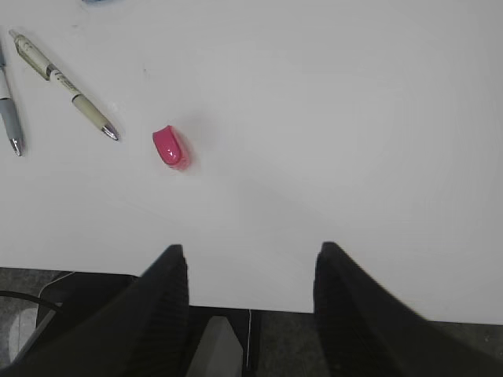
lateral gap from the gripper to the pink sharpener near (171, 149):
62 mm to the left
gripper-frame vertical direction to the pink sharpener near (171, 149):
down
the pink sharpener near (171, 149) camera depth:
328 mm
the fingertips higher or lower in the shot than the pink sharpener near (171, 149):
lower
